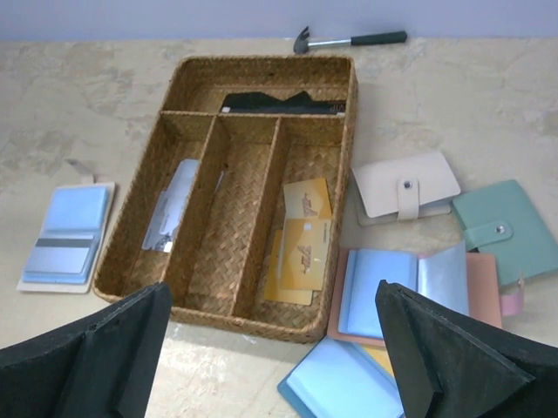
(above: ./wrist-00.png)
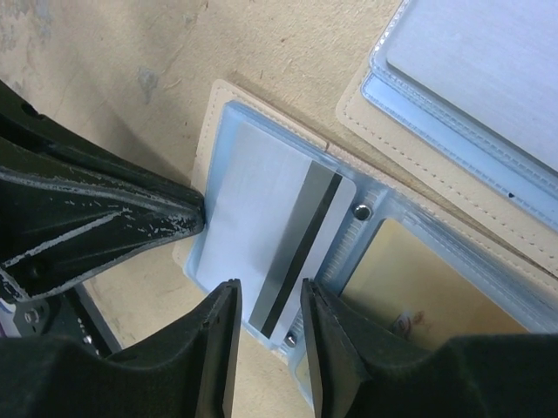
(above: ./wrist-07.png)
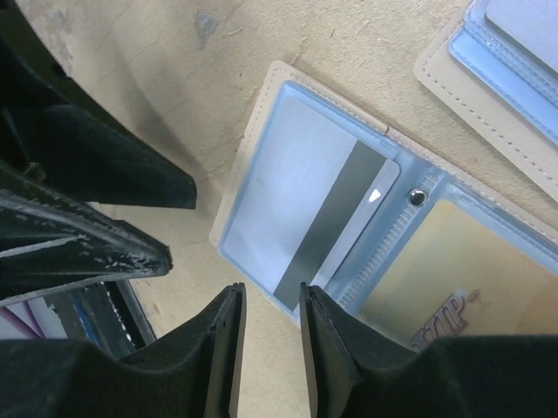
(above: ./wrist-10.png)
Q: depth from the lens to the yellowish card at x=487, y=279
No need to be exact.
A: Looking through the camera, the yellowish card at x=487, y=279 is about 131 millimeters away.
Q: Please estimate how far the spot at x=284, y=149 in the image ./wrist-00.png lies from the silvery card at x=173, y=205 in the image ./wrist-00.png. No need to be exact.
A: Measured point to point, the spot at x=284, y=149 in the image ./wrist-00.png and the silvery card at x=173, y=205 in the image ./wrist-00.png are 164 millimeters apart.
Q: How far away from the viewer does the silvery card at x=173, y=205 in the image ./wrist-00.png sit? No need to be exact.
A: The depth of the silvery card at x=173, y=205 in the image ./wrist-00.png is 499 millimeters.
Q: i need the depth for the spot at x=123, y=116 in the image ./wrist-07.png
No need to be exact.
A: In camera coordinates, the spot at x=123, y=116 in the image ./wrist-07.png has a depth of 214 millimeters.
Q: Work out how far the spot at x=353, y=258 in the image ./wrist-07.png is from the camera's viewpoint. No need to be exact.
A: The camera is separated from the spot at x=353, y=258 in the image ./wrist-07.png by 144 millimeters.
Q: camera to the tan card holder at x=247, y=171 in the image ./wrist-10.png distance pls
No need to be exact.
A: In camera coordinates, the tan card holder at x=247, y=171 in the image ./wrist-10.png has a depth of 179 millimeters.
